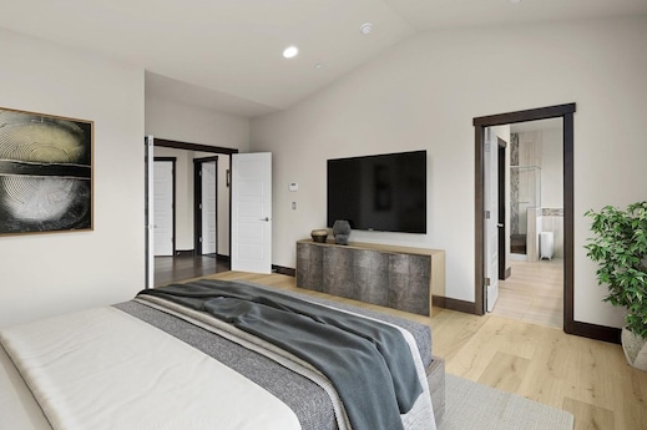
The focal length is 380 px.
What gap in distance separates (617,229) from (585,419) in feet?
4.69

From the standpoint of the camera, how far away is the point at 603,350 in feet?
10.2

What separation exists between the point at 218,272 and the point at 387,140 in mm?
3379

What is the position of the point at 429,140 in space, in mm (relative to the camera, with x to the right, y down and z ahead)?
(1212, -865, 4284)

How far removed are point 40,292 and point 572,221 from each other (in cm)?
474

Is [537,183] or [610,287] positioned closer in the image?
[610,287]

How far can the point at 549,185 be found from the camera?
7.55 m

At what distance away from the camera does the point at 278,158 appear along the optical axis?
593 centimetres

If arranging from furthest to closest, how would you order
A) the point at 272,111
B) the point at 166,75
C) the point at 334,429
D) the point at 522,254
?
the point at 522,254 → the point at 272,111 → the point at 166,75 → the point at 334,429

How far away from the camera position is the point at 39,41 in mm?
3175

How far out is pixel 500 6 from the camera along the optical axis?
3.27m

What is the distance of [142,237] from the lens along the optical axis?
3.96m

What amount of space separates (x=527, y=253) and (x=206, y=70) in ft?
20.8

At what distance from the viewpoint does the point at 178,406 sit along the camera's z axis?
123cm

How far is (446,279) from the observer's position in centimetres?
425

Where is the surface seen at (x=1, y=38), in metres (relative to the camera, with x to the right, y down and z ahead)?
(-2.63, -1.45, 2.98)

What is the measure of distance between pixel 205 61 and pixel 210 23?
64 cm

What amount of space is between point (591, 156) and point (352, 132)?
2.66m

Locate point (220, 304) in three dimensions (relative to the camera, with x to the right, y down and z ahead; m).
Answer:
(-0.59, 0.51, 2.17)

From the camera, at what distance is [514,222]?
7738 millimetres

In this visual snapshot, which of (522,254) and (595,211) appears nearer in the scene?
(595,211)

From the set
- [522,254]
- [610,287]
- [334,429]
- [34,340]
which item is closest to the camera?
[334,429]

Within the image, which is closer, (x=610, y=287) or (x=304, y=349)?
(x=304, y=349)
